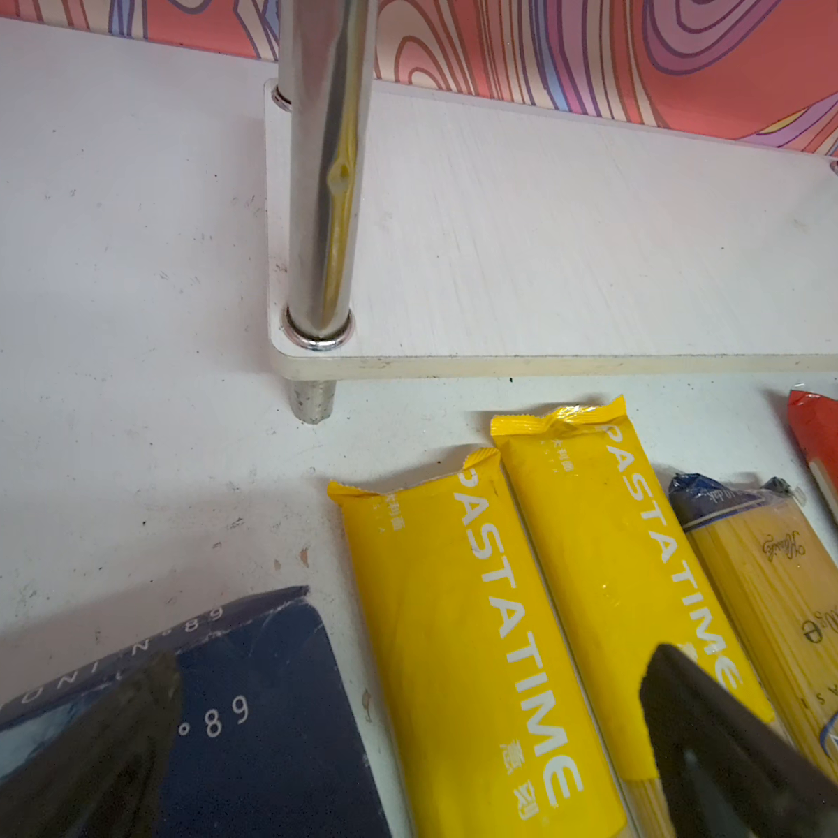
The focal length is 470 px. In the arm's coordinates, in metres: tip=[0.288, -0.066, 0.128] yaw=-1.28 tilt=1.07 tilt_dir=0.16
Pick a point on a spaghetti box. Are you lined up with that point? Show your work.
Spaghetti box: at (266, 769)
Where the gripper would land if lowered straight down: (360, 704)
Error right in the picture: about -0.025 m
Error up in the picture: about -0.014 m
Picture right, in the arm's axes = (cos(yaw), sin(yaw)) = (cos(-1.28), sin(-1.28)) = (0.287, -0.958)
Picture up, in the arm's axes = (-sin(yaw), cos(yaw)) = (0.958, 0.287)
Move = error right * picture right + error up * picture up = -0.025 * (0.287, -0.958) + (-0.014) * (0.958, 0.287) = (-0.021, 0.020) m
New position = tip + move = (0.288, -0.066) + (-0.021, 0.020) = (0.267, -0.046) m
Distance to move = sqrt((-0.021)^2 + 0.020^2) = 0.029 m
Lined up (within 0.02 m)? 0.029 >= 0.02, so no
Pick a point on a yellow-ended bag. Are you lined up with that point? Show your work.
Yellow-ended bag: at (503, 760)
Where the gripper would land if lowered straight down: (360, 704)
Error right in the picture: about 0.059 m
Error up in the picture: about -0.013 m
Picture right, in the arm's axes = (cos(yaw), sin(yaw)) = (cos(-1.28), sin(-1.28)) = (0.287, -0.958)
Picture up, in the arm's axes = (-sin(yaw), cos(yaw)) = (0.958, 0.287)
Move = error right * picture right + error up * picture up = 0.059 * (0.287, -0.958) + (-0.013) * (0.958, 0.287) = (0.004, -0.060) m
New position = tip + move = (0.288, -0.066) + (0.004, -0.060) = (0.292, -0.126) m
Distance to move = sqrt(0.004^2 + (-0.060)^2) = 0.060 m
Lined up (within 0.02 m)? 0.060 >= 0.02, so no
